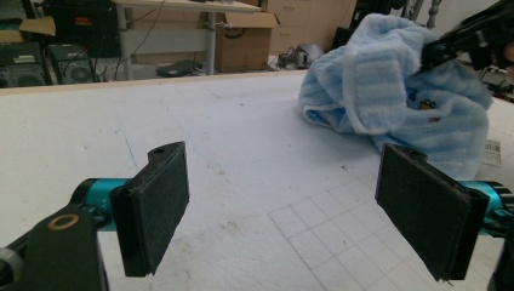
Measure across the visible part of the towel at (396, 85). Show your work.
True size ≈ 17.4 cm
Endpoints: (323, 56), (487, 121)
Size in pixels = sqrt((487 - 323)^2 + (121 - 56)^2) = 176 px
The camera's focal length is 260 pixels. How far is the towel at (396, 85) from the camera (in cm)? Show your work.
Depth = focal length * true size / size in pixels = 260 * 17.4 / 176 = 25.7 cm
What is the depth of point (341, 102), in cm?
28.2
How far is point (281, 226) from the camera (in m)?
0.18
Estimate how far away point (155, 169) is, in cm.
7.7
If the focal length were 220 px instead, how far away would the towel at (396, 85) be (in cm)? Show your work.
Depth = focal length * true size / size in pixels = 220 * 17.4 / 176 = 21.7 cm
